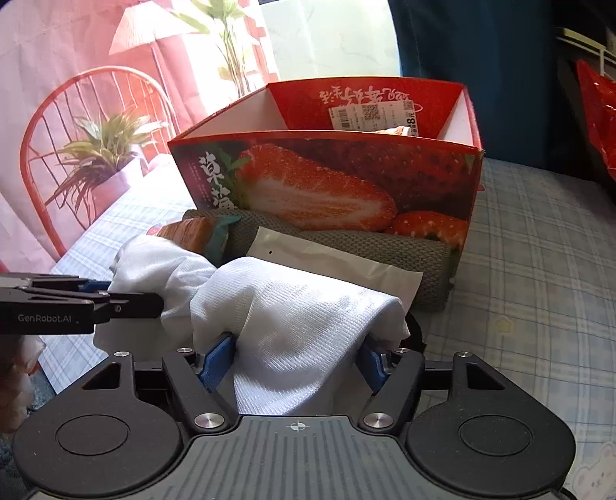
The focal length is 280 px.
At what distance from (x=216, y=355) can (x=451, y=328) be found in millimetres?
189

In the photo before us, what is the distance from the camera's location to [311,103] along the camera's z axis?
15.53 inches

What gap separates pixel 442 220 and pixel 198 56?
0.782 metres

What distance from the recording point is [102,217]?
0.498 meters

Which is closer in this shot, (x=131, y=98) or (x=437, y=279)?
(x=437, y=279)

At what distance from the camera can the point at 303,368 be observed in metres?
0.110

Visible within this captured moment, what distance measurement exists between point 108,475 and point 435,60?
53.5 cm

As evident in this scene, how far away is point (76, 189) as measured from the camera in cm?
45.5

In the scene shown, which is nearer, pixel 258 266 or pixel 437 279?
pixel 258 266

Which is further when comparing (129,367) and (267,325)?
(267,325)

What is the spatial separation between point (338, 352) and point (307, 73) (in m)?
2.086

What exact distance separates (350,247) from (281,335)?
0.136 metres

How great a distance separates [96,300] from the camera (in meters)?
0.153

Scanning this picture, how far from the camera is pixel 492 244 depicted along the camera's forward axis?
0.252 metres

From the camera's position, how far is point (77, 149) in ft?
1.399

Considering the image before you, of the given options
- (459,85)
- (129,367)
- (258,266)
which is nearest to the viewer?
(129,367)

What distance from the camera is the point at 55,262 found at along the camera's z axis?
0.448m

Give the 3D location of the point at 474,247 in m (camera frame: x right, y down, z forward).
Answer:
(0.186, -0.022, 0.255)

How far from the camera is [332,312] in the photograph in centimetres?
11.4

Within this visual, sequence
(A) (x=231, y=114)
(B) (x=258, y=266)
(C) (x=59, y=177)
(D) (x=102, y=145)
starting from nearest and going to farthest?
(B) (x=258, y=266) → (A) (x=231, y=114) → (C) (x=59, y=177) → (D) (x=102, y=145)

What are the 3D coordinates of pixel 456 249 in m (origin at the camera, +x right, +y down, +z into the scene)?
(0.134, -0.016, 0.210)

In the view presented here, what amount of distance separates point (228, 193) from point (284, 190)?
75mm

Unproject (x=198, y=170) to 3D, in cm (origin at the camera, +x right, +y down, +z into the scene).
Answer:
(-10.5, -10.7, 29.0)
